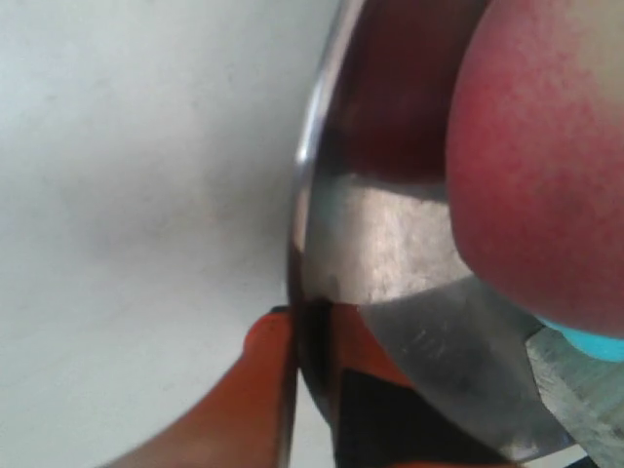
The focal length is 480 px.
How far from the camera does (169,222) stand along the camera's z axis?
0.120 metres

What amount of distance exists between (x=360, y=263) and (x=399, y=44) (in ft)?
0.166

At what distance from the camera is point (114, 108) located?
0.104 metres

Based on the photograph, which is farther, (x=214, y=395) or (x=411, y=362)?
(x=411, y=362)

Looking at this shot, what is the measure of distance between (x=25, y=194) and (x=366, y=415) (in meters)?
0.085

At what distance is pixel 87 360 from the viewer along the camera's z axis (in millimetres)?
131

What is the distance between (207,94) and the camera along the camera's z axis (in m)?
0.109

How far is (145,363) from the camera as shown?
0.138m

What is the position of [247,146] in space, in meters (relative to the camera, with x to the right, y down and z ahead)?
(-0.015, -0.016, 0.118)

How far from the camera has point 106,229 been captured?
11.5cm

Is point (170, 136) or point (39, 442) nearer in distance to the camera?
point (170, 136)

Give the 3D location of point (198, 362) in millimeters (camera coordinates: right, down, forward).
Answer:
(-33, 45, 144)

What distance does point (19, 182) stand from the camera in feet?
0.343

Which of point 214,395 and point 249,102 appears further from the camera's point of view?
point 249,102

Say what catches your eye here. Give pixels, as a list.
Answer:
- pink ball [546,165]

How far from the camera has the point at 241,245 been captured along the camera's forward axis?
12.9cm

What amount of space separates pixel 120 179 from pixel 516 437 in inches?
5.85
